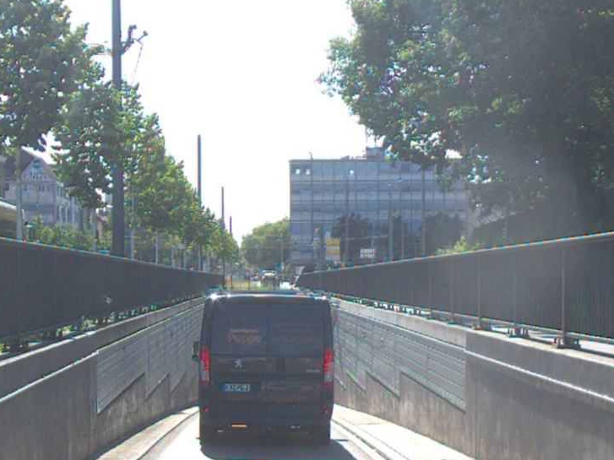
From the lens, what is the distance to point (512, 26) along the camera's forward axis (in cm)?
4484

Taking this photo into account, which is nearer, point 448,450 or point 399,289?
point 448,450

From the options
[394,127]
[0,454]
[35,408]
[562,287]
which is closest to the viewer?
[0,454]

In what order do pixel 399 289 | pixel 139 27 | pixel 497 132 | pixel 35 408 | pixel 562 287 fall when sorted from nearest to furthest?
pixel 35 408 < pixel 562 287 < pixel 399 289 < pixel 139 27 < pixel 497 132

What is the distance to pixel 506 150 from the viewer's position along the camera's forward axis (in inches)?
1887

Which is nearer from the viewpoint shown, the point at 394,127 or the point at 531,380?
the point at 531,380

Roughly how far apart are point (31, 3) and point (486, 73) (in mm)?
26277

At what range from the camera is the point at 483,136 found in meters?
47.3

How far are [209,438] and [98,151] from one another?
490 inches

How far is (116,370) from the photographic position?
19.8 metres

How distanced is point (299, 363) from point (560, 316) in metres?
6.57

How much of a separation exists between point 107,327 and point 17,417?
793 cm

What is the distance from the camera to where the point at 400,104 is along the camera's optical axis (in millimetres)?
59796

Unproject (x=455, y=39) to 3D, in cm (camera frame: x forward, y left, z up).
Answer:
(5330, -575, 702)

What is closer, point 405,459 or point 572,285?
point 572,285

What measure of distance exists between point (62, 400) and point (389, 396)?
14736 millimetres

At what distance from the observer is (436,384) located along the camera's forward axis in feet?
69.1

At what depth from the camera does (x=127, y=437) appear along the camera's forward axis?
68.3ft

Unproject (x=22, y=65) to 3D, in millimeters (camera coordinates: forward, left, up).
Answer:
(21901, 4551, 2506)

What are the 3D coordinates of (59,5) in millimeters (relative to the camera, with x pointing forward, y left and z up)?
(21953, 3953, 3413)

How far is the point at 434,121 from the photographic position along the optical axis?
200 ft

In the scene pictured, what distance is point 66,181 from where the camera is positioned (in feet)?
105

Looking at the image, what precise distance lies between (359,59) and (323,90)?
10.4ft
